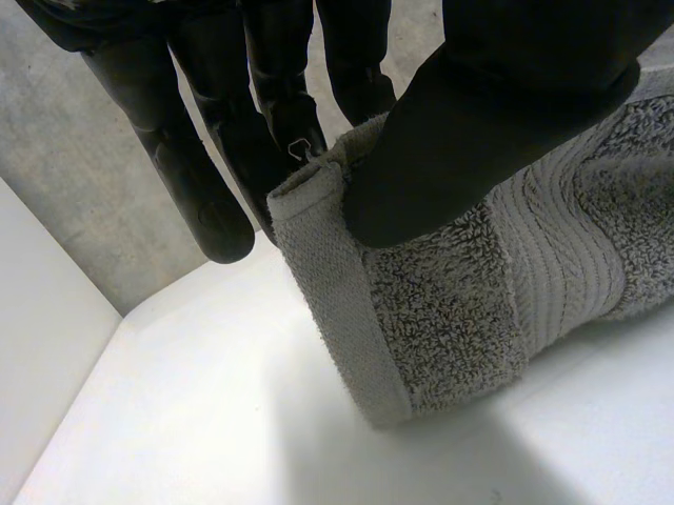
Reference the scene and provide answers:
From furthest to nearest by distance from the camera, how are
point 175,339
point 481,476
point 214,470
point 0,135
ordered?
point 0,135 > point 175,339 > point 214,470 > point 481,476

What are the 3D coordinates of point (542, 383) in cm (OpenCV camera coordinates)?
(8.2, 5.1, 16.4)

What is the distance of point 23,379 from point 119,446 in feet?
0.594

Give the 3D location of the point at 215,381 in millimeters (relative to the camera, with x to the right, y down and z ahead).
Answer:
(-91, 93, 306)

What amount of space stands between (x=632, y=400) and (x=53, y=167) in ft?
2.256

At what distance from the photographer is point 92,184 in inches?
23.40

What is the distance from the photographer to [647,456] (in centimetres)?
12.5

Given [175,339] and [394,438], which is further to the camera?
[175,339]

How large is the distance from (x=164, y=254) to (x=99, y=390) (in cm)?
26.9

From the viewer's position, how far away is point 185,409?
0.292 m

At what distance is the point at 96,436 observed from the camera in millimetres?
333

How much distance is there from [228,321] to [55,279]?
0.303 m

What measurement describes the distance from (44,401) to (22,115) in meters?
0.389

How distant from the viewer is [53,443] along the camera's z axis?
1.217 ft

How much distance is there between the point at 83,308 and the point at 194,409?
0.369 meters

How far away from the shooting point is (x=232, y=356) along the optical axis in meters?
0.327

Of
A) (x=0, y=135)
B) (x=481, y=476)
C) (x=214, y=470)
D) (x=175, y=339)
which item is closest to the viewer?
(x=481, y=476)

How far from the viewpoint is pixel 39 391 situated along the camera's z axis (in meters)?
0.408

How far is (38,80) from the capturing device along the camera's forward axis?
21.46 inches

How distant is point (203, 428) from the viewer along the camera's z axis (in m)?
0.259

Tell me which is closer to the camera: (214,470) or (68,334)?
(214,470)

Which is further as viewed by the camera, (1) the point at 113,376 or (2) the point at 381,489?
(1) the point at 113,376

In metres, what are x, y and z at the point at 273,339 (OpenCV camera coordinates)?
(-0.049, 0.064, 0.316)
